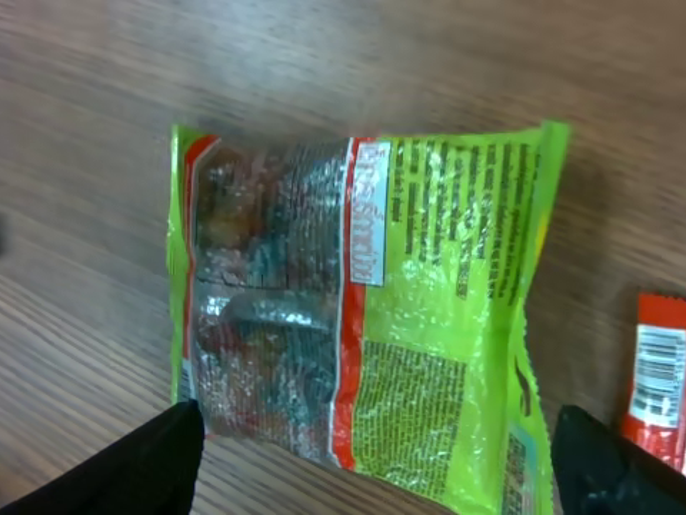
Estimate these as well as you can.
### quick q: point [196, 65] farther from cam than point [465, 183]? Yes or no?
yes

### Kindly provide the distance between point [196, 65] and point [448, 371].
roughly 6.6 in

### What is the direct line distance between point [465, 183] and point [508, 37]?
roughly 2.4 in

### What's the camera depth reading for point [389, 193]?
roughly 6.0 in

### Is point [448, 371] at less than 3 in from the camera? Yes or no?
no

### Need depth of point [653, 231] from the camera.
roughly 5.9 in

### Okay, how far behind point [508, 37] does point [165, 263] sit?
roughly 2.7 in

